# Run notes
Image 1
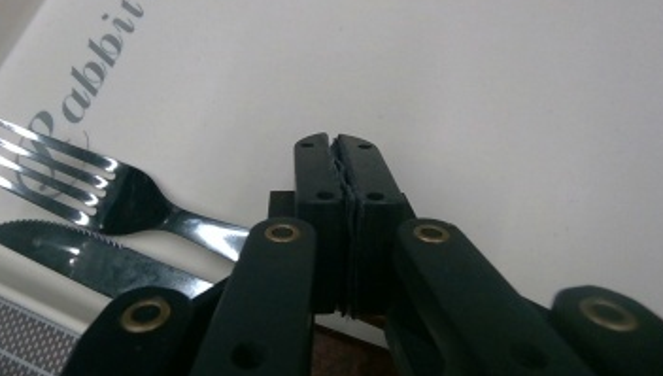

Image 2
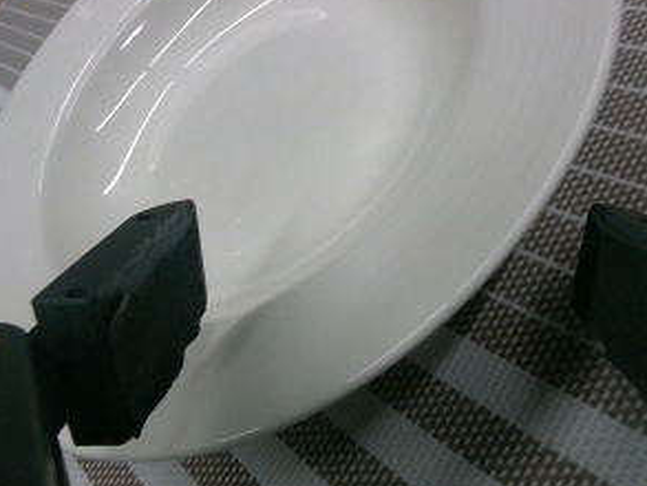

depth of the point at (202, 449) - 3.6 in.
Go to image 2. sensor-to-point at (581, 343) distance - 3.8 in.
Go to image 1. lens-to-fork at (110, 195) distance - 5.0 in.
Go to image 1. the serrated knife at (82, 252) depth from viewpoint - 4.8 in.
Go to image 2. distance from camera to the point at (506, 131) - 3.7 in.
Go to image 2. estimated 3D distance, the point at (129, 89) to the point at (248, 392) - 5.8 in.
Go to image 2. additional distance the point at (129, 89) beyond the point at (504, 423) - 3.8 in.
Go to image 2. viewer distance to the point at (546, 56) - 3.8 in.
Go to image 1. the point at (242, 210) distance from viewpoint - 4.9 in.
